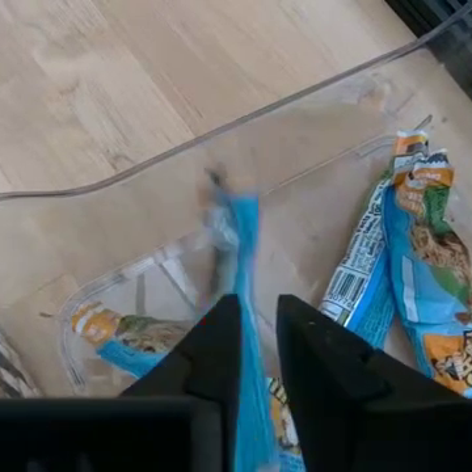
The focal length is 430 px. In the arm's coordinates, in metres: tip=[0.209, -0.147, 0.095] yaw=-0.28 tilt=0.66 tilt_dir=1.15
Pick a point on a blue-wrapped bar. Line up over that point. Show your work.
Blue-wrapped bar: at (236, 262)
Where the gripper would land: (216, 337)
Gap right in the image ~ 0.010 m
Gap up in the image ~ 0.037 m
Image right, in the arm's axes = (cos(yaw), sin(yaw)) = (cos(-0.28), sin(-0.28)) = (0.961, -0.276)
Image up, in the arm's axes = (-sin(yaw), cos(yaw)) = (0.276, 0.961)
Move = gap right * image right + gap up * image up = 0.010 * (0.961, -0.276) + 0.037 * (0.276, 0.961) = (0.020, 0.033) m
New position = tip + move = (0.209, -0.147) + (0.020, 0.033) = (0.229, -0.114) m
Distance to move = sqrt(0.020**2 + 0.033**2) = 0.039 m
Lined up before the move (within 0.02 m)? 0.039 >= 0.02, so no
